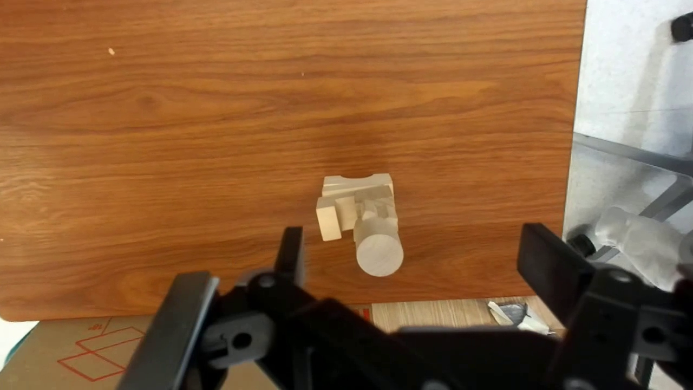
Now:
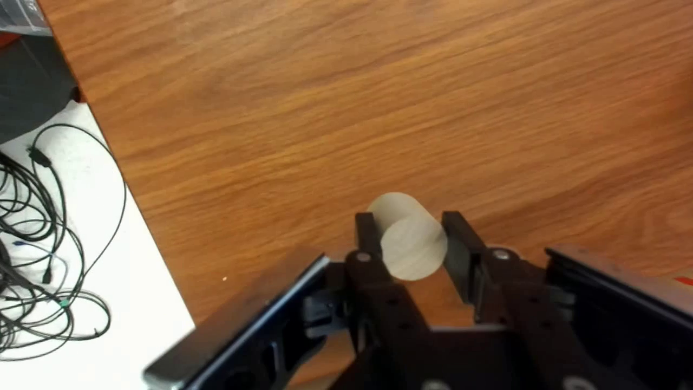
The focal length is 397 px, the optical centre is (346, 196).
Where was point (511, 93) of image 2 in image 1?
[202, 167]
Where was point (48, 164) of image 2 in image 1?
out of view
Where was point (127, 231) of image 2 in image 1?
hidden
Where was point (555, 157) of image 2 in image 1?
[228, 213]
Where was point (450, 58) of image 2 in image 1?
[164, 136]
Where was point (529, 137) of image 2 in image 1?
[212, 196]
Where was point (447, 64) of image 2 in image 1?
[162, 139]
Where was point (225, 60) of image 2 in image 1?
[15, 100]
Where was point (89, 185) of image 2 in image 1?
hidden
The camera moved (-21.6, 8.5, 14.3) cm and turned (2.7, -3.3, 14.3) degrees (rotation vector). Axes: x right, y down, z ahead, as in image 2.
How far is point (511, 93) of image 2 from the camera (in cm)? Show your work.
Match in image 1: (202, 167)
Lens distortion: small
Corrected for the turn = (202, 167) rotated by (-2.7, 3.3, -14.3) degrees = (227, 219)
Shift in x = 227 - 511 = -284 px
Pixels from centre = 227 - 346 = -119 px
Depth = (focal length · move right - pixels from centre · move ahead) / shift = (397 · (-21.6) - (-119) · 14.3) / (-284) = (-8575.2 - (-1701.7)) / (-284) = -6873.5 / (-284) = 24.2 cm
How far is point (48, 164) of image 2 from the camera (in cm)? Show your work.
Match in image 1: out of view, so can't triangulate
Depth ≈ 101.4 cm
